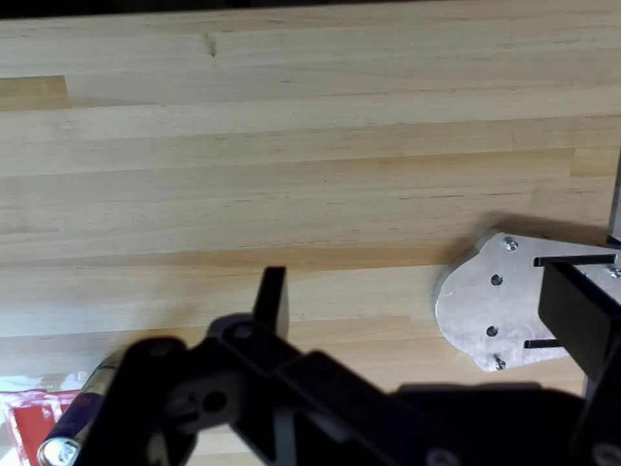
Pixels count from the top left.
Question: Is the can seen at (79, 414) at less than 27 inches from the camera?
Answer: yes

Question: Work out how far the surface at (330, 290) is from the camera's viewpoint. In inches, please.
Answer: 22.9 inches

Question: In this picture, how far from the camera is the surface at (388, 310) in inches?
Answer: 23.2 inches

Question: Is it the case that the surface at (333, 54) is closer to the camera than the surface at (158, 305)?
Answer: yes

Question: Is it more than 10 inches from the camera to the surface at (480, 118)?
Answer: yes

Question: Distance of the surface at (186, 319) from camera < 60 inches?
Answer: yes

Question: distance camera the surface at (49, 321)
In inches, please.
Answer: 23.5 inches

